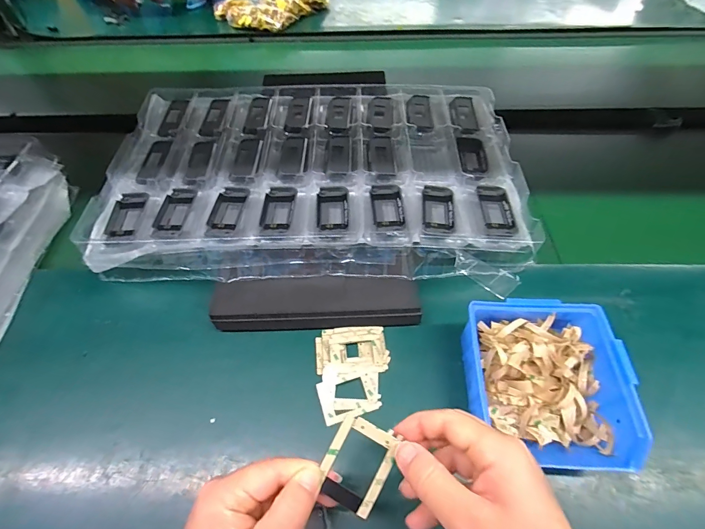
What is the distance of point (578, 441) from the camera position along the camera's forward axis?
30.6 cm

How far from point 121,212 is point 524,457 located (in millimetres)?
459

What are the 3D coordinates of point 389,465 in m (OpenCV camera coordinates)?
(0.024, 0.126, 0.224)

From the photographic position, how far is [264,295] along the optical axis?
381mm

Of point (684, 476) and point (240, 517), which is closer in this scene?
point (240, 517)

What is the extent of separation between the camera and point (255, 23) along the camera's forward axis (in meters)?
0.828

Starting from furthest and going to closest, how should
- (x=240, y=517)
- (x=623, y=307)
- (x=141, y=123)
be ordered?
(x=141, y=123), (x=623, y=307), (x=240, y=517)

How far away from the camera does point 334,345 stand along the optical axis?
37.3 centimetres

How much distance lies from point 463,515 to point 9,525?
381 millimetres

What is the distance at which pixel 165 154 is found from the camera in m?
0.466

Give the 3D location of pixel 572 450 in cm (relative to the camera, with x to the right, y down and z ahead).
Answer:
(18.6, 15.7, 30.1)

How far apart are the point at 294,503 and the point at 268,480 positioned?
2.1cm

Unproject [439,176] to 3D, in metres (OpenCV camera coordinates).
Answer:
(0.111, -0.112, 0.454)

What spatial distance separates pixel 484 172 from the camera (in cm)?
45.1

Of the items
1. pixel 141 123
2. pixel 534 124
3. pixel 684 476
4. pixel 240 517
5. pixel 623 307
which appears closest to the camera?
pixel 240 517

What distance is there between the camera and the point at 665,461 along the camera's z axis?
313 millimetres

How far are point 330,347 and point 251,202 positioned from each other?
0.624 ft

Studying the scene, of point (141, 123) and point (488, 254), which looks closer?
point (488, 254)

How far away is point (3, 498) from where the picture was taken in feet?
1.037

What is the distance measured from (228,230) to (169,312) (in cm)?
12.3

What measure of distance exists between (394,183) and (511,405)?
0.872 feet

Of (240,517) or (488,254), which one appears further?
(488,254)

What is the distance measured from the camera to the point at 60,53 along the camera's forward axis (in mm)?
872
